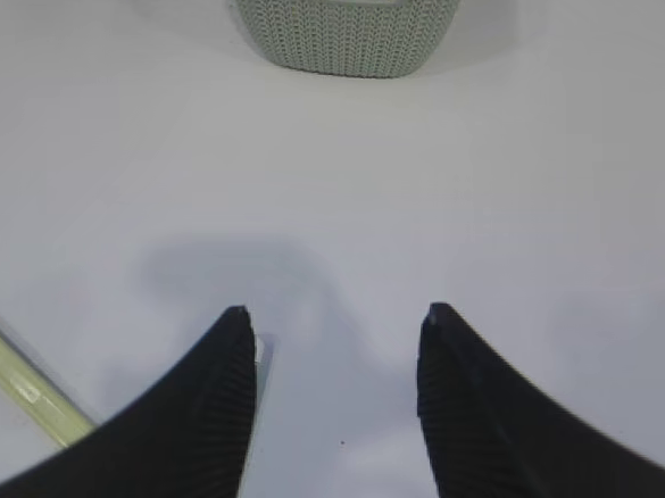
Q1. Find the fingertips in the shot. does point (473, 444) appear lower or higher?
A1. lower

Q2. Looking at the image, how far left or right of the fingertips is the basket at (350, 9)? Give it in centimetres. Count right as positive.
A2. 1.4

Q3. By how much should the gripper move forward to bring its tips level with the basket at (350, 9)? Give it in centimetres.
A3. 23.4

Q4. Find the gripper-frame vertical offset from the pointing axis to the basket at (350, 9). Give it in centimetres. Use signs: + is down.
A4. -4.2

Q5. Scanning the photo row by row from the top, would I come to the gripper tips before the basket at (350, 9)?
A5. no

